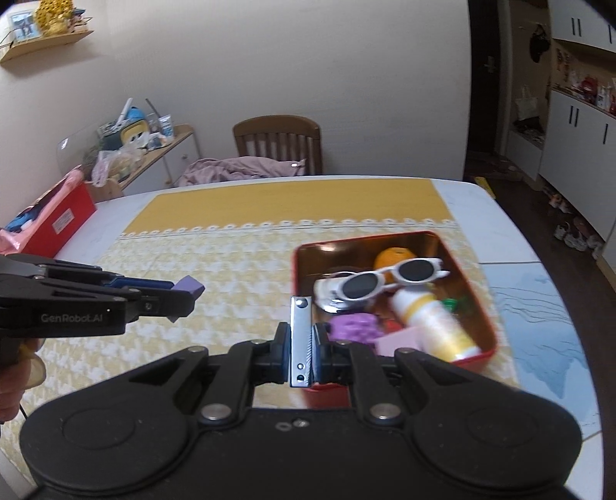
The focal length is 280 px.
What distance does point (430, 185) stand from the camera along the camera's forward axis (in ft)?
1.801

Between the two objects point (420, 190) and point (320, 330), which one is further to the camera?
point (420, 190)

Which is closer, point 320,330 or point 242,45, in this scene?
point 320,330

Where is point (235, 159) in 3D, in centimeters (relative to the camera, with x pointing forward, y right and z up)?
(112.3, -27.7, 43.2)

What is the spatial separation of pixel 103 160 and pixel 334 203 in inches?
29.09

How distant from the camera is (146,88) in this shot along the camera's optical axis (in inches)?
41.45

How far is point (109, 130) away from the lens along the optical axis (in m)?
0.901

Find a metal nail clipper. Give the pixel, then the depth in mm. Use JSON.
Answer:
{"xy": [300, 340], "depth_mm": 113}

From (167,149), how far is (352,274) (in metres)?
1.010

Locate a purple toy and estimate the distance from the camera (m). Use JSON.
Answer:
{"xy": [352, 327], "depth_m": 0.254}

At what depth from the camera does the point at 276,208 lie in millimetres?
538

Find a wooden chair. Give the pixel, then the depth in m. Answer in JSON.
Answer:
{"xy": [278, 140], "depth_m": 1.185}

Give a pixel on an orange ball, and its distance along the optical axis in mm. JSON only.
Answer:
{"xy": [393, 259], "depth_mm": 312}

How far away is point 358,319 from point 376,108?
1125 mm

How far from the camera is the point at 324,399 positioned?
219 millimetres

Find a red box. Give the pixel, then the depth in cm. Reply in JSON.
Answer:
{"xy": [58, 223], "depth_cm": 56.9}

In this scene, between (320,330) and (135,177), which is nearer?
(320,330)

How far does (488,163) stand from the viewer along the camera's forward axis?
2.238 meters

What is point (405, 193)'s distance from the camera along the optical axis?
52.9 cm

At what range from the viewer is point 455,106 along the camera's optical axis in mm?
1011

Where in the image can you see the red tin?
[487,314]

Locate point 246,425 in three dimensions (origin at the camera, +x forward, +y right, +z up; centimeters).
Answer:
(5.3, -1.2, -3.4)

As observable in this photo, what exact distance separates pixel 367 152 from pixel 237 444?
4.376 feet
